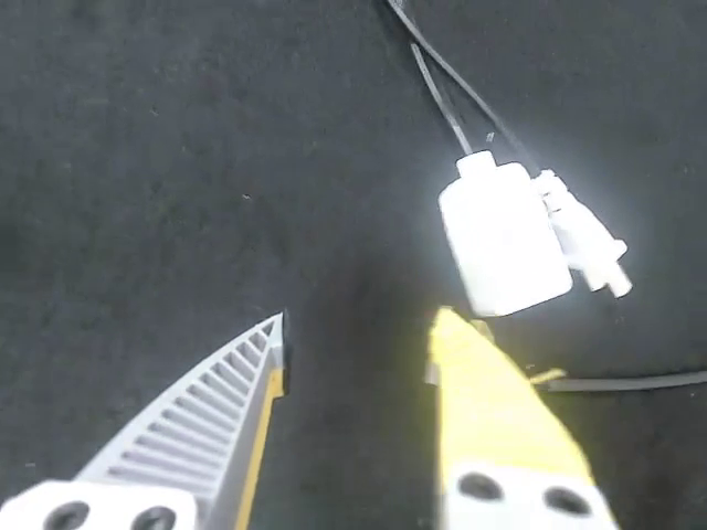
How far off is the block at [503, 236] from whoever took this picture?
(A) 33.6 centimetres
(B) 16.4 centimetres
(B) 16.4 centimetres
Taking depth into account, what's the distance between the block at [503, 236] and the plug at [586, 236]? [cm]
2.9 centimetres
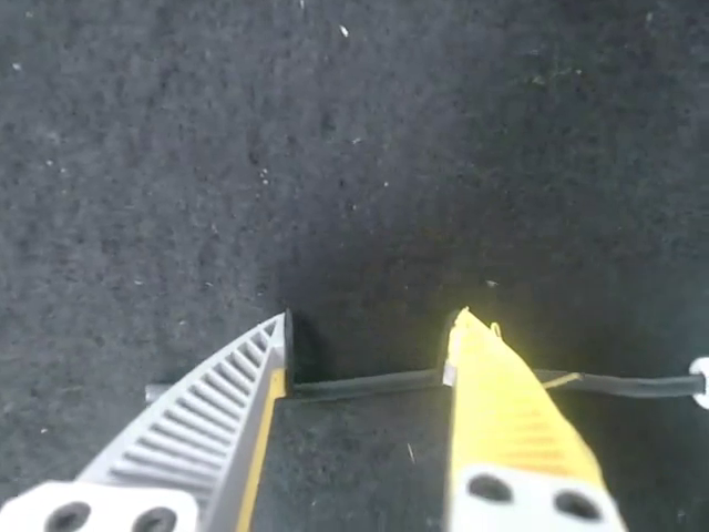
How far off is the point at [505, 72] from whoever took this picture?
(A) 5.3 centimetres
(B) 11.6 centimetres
(B) 11.6 centimetres
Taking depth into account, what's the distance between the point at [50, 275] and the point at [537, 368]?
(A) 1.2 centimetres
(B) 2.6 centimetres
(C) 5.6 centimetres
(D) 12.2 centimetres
(D) 12.2 centimetres
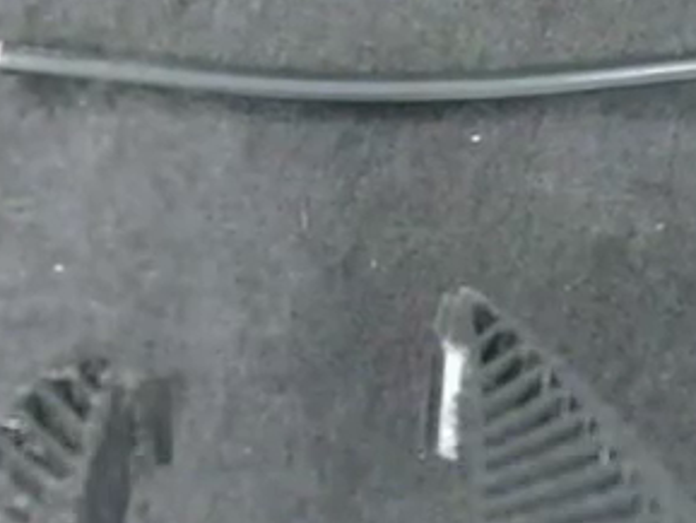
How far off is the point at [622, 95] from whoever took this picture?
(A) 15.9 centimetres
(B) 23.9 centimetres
(A) 15.9 centimetres
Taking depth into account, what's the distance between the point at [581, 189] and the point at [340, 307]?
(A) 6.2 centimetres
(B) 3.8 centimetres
(B) 3.8 centimetres
